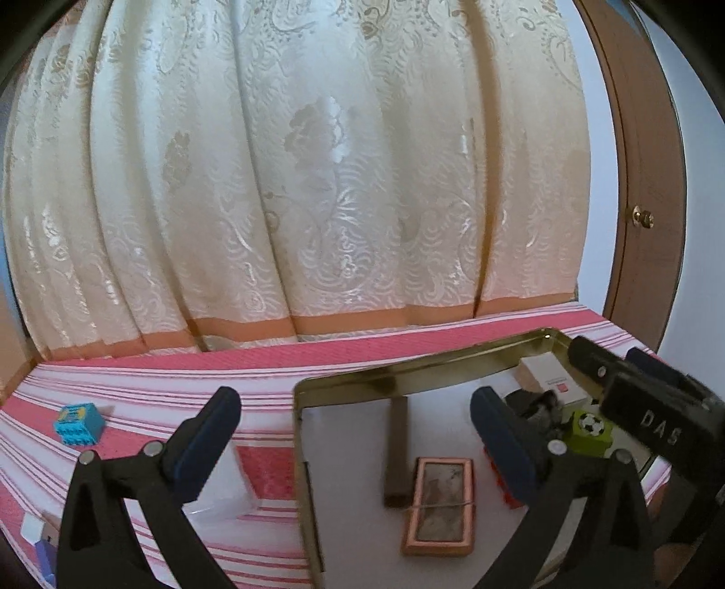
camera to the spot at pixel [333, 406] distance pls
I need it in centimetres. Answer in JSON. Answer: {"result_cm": 23.9}
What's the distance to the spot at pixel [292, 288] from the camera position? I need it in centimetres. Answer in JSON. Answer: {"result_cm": 35.2}
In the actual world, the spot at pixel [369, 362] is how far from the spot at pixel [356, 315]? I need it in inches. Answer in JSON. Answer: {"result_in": 3.0}
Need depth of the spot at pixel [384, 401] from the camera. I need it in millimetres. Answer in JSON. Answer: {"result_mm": 245}
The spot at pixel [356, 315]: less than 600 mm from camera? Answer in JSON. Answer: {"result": true}
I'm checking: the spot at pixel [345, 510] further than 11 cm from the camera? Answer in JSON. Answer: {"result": true}
